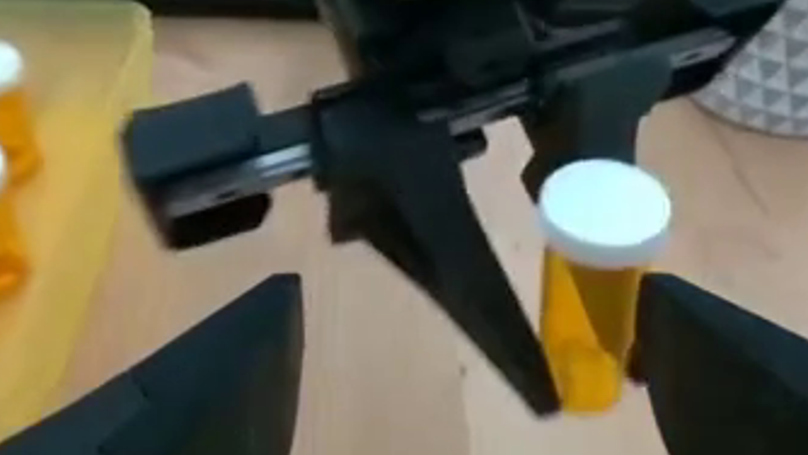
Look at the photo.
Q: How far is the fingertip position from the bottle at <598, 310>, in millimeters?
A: 65 mm
